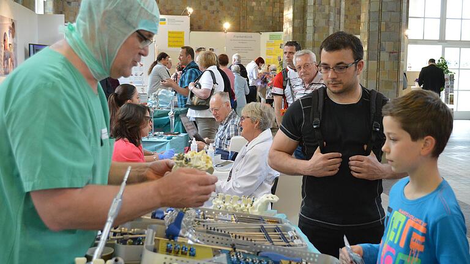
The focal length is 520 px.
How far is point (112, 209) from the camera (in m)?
1.195
